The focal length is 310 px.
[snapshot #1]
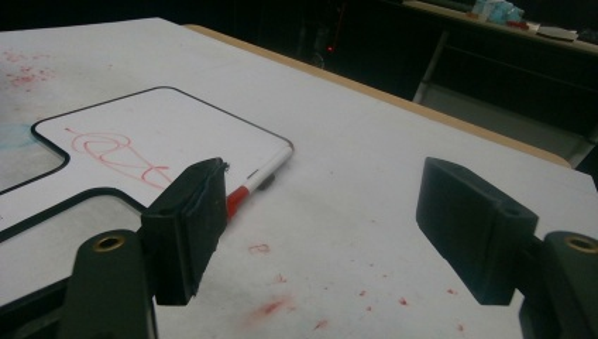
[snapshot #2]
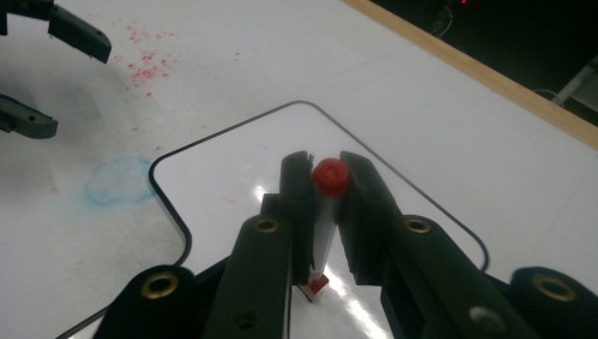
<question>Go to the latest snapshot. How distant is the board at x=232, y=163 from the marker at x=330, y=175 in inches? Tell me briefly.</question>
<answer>Estimated: 6.0 in.</answer>
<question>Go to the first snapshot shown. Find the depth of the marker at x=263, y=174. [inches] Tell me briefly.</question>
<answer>It's 10.8 in away.</answer>
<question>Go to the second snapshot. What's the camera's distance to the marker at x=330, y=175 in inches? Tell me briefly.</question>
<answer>Roughly 3.6 in.</answer>
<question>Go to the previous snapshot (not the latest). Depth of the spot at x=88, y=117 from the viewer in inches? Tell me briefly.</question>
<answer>Roughly 12.0 in from the viewpoint.</answer>
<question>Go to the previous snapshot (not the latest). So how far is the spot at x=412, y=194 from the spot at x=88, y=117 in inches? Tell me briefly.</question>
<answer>Looks like 13.0 in.</answer>
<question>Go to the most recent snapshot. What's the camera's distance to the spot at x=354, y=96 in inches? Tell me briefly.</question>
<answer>12.5 in or so.</answer>
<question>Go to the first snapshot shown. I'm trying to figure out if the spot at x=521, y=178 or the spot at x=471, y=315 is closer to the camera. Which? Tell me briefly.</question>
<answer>That's the spot at x=471, y=315.</answer>
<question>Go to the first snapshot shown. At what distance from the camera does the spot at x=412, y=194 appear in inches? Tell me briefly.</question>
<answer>About 11.7 in.</answer>
